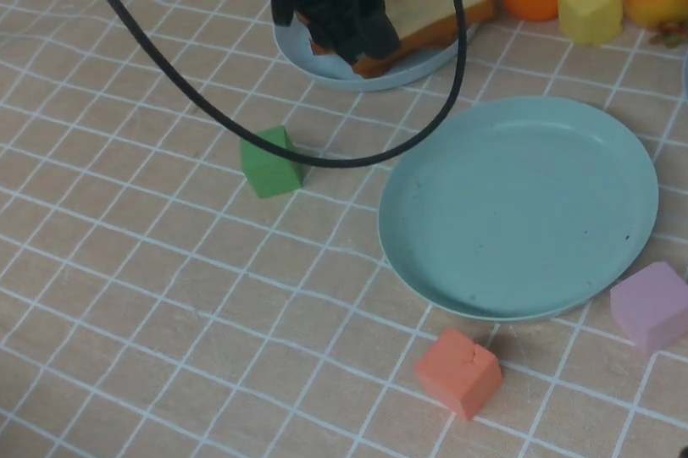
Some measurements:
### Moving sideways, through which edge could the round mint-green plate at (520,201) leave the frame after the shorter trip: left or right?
right

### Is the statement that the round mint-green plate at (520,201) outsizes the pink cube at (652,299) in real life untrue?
no

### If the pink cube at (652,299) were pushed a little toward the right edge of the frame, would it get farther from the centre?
yes

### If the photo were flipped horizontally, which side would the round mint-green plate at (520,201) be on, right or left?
left

